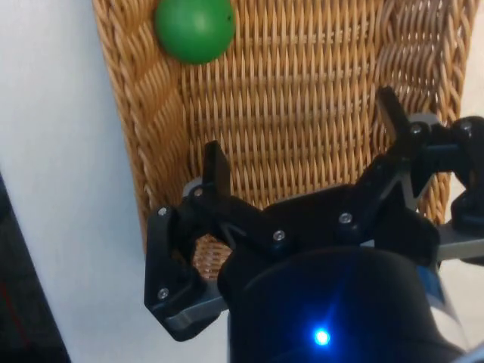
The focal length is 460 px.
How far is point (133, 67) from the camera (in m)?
0.246
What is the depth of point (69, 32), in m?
0.288
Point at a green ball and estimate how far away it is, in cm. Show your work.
Pixel: (193, 29)
Edge pixels: (155, 31), (234, 31)
Apparent size = 234 − 155 = 79 px
True size ≈ 4.6 cm
Distance = focal length × true size ÷ apparent size = 460 × 4.6 ÷ 79 = 26.8 cm
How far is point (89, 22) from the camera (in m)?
0.286
